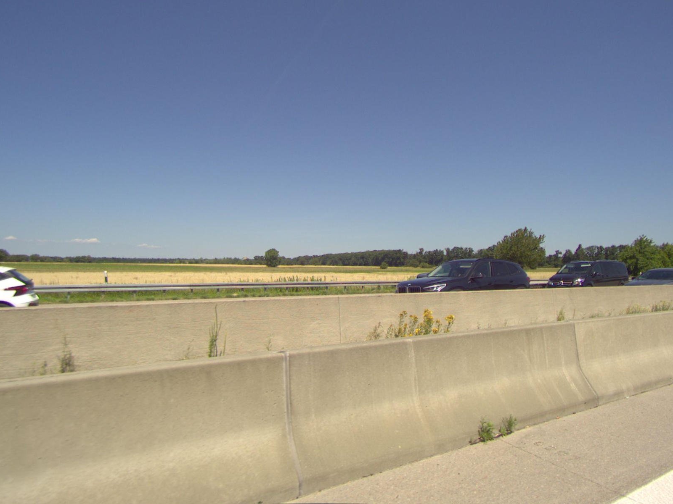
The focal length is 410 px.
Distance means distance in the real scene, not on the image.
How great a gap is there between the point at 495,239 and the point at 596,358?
7100cm

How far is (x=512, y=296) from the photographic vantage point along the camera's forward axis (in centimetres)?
770

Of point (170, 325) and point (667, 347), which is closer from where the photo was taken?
point (170, 325)

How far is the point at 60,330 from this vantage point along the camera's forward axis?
3909mm

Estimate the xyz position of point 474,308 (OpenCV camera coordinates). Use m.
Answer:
(2.33, 0.92, 7.06)

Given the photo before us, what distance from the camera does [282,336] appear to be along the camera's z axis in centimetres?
512

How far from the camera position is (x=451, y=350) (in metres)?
3.67

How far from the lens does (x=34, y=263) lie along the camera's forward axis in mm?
9504

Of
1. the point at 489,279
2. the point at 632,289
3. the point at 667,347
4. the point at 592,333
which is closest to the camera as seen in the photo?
the point at 592,333

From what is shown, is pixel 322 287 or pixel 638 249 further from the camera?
pixel 638 249

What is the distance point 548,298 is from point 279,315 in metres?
5.80

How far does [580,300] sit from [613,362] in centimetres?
431

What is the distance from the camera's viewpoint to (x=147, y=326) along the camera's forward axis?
430 cm

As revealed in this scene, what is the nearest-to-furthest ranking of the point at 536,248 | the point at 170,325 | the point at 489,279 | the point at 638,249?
1. the point at 170,325
2. the point at 489,279
3. the point at 638,249
4. the point at 536,248

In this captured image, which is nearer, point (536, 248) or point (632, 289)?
point (632, 289)

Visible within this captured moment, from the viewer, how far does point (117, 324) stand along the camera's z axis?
416 centimetres

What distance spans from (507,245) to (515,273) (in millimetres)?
60097

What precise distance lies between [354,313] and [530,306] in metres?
4.01

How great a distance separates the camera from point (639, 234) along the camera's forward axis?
183 feet

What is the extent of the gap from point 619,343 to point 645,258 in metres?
61.8

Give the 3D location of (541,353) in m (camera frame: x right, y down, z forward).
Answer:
(2.11, 1.00, 4.32)

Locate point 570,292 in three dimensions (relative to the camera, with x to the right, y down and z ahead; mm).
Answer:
(4860, 813, 8754)

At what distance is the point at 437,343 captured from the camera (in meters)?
3.60
